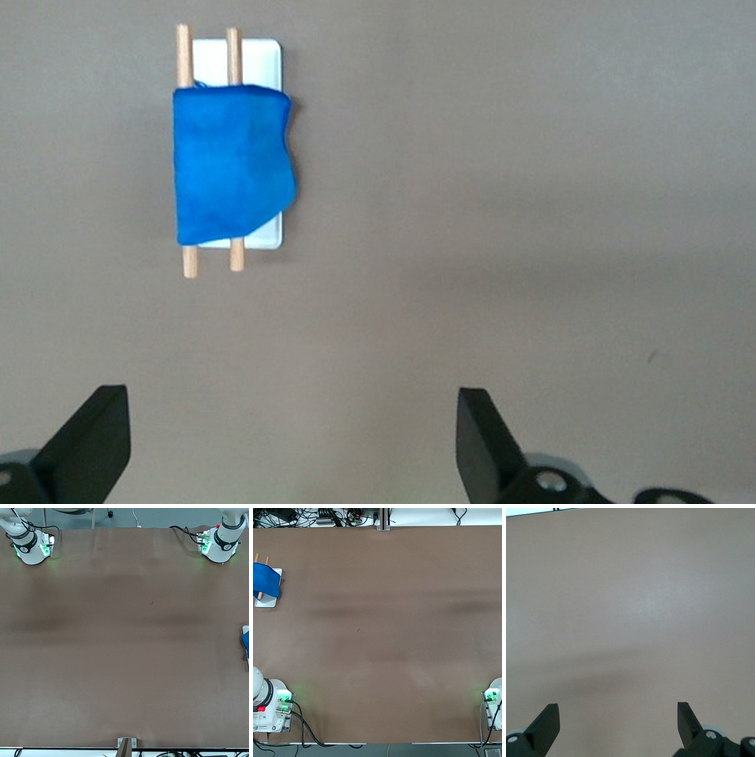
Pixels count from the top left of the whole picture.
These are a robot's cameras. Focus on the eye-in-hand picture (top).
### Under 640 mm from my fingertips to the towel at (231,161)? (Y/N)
Y

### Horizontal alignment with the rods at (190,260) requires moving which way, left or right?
Left

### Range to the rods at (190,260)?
551 mm

